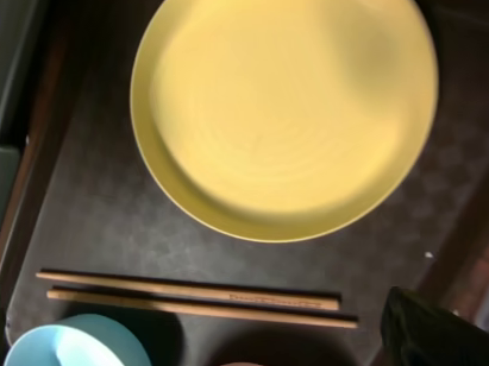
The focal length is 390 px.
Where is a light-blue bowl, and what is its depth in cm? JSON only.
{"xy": [81, 355], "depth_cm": 32.4}
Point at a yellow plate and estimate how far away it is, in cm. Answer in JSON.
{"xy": [284, 77], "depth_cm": 25.2}
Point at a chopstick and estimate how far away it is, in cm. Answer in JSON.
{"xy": [230, 294], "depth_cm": 27.9}
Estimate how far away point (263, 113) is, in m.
0.259
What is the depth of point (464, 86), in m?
0.223
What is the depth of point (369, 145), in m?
0.239
